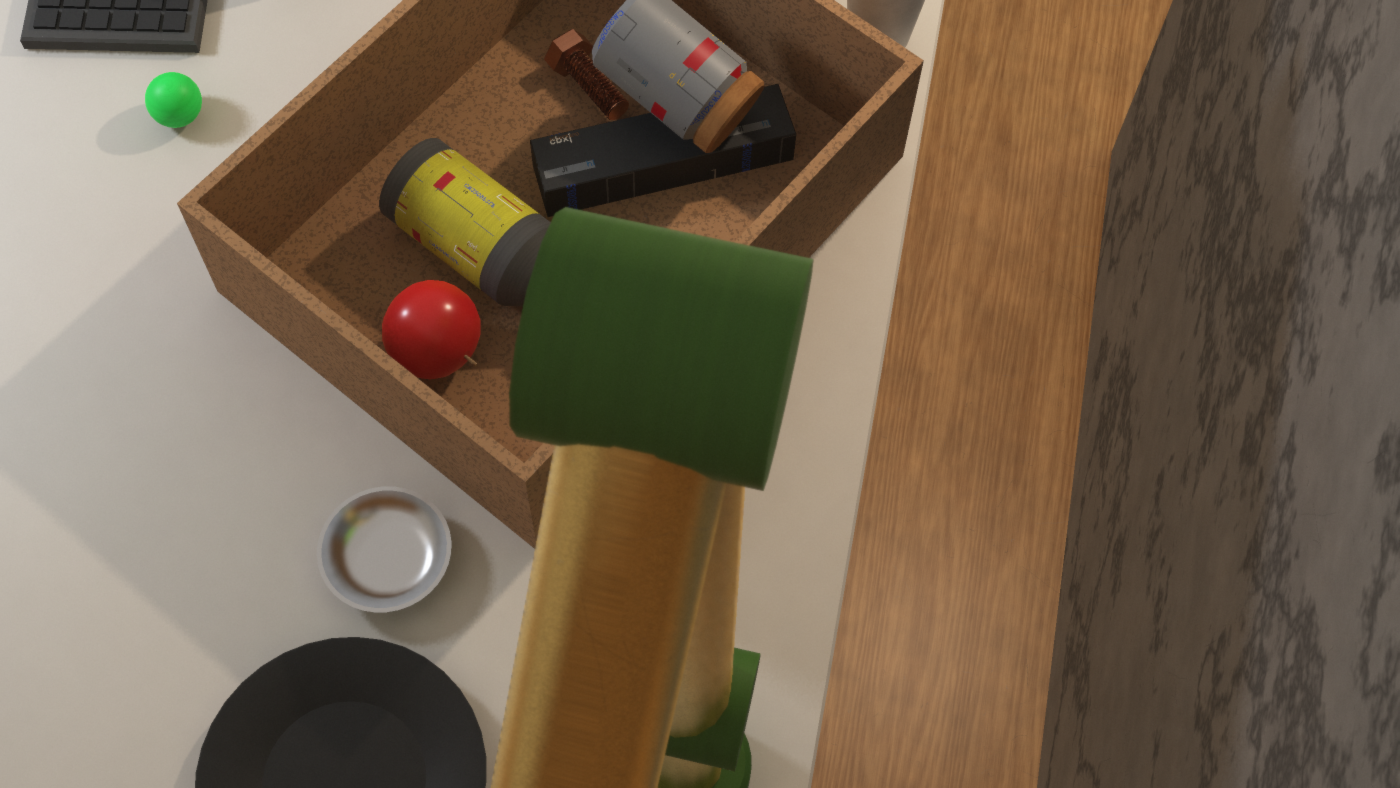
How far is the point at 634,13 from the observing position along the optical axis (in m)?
1.255

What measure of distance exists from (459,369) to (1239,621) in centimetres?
57.7

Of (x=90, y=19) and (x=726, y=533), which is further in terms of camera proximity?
(x=90, y=19)

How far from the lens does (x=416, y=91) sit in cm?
133.5

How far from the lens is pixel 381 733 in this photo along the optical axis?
1.165 metres

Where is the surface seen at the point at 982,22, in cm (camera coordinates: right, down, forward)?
(38.8, -51.1, 255.3)

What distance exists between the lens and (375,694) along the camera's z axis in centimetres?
117.3

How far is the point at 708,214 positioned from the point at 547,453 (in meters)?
0.283

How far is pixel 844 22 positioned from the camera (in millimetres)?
1263

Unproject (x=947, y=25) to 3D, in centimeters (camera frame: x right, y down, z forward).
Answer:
(34.0, -50.6, 255.0)

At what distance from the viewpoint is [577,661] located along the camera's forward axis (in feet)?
1.721

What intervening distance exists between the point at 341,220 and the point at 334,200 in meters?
0.018

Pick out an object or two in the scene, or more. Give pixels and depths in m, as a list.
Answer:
- bolt (581, 69): 1.353 m
- bowl (384, 549): 1.217 m

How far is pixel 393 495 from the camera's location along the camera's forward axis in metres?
1.222

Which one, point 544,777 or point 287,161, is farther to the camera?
point 287,161

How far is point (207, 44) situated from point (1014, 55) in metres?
1.408

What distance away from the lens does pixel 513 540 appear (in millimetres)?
1226

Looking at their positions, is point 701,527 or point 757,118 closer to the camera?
point 701,527
